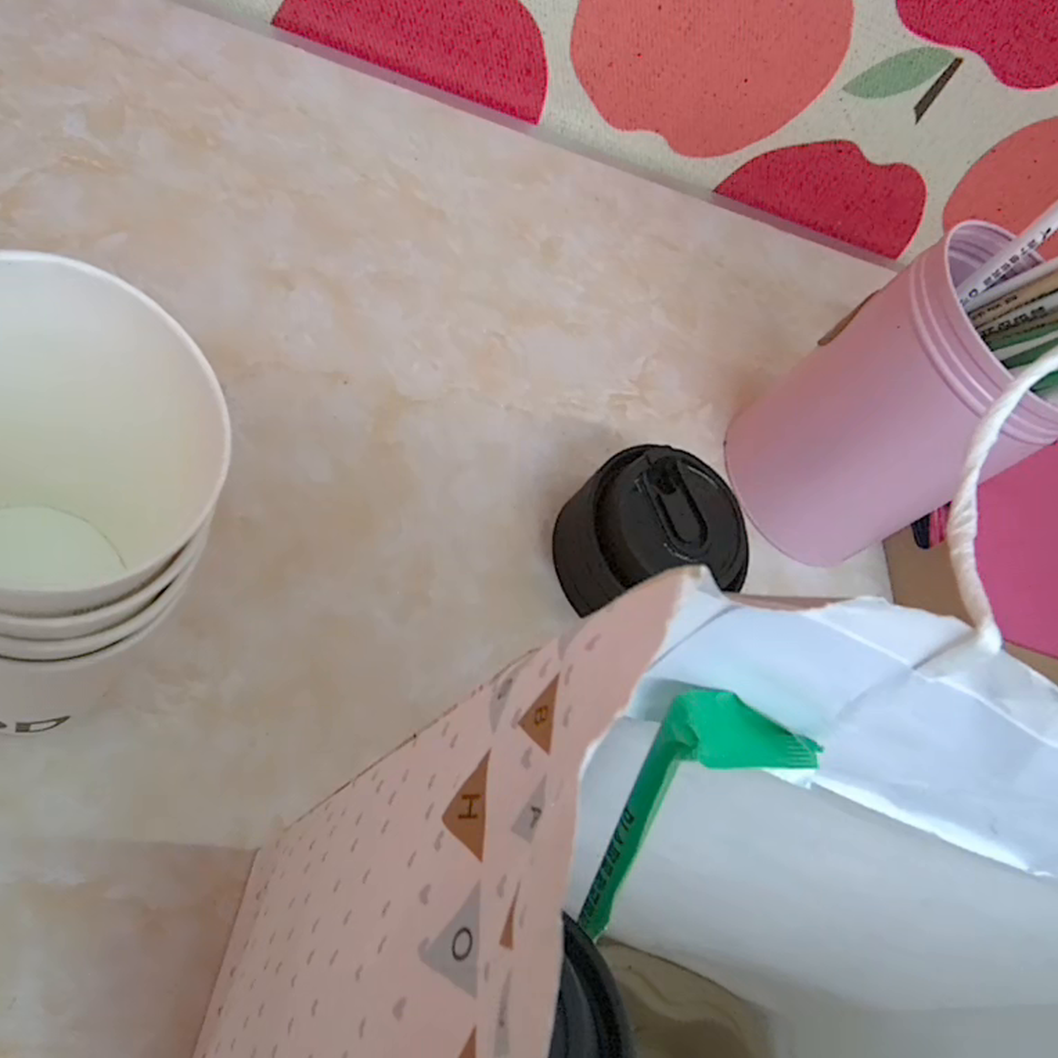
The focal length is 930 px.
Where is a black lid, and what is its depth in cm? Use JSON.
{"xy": [651, 517], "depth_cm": 43.6}
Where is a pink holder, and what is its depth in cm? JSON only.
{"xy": [845, 453], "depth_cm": 47.1}
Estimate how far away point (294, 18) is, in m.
0.56
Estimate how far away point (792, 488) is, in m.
0.50
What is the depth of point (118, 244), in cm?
43.9
